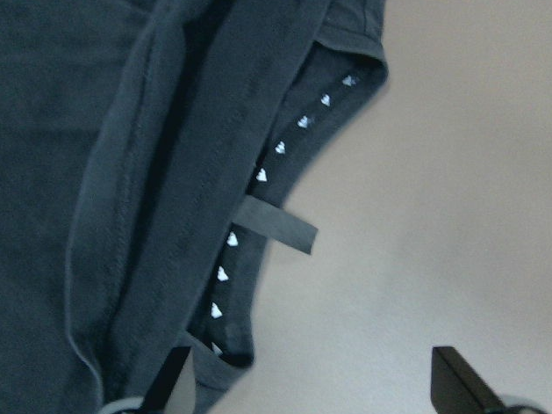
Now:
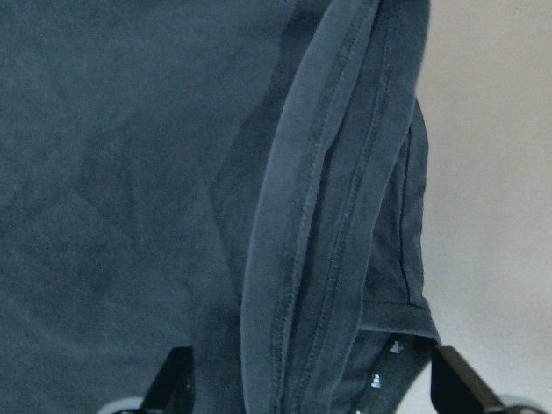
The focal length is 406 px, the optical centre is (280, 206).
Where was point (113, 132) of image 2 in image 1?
out of view
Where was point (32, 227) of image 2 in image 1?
out of view
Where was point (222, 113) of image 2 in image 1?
out of view
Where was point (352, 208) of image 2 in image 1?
out of view
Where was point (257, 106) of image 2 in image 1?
out of view
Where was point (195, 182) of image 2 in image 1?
out of view
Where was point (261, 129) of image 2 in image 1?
out of view
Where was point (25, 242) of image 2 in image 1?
out of view
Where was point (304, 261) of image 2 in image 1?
out of view
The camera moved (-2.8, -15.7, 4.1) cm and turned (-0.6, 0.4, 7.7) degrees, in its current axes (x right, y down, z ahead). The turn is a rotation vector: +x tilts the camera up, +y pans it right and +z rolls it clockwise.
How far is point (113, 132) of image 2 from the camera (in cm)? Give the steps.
Match in image 1: out of view, so can't triangulate
Estimated depth ~ 21.2 cm
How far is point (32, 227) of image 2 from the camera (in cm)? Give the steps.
Match in image 1: out of view, so can't triangulate
Estimated depth ~ 20.3 cm
